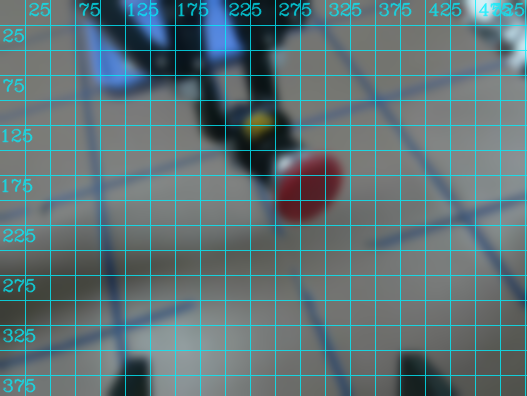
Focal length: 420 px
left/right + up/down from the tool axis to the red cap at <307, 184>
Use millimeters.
right: 24 millimetres and up: 68 millimetres
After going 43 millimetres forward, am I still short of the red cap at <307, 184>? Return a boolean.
true
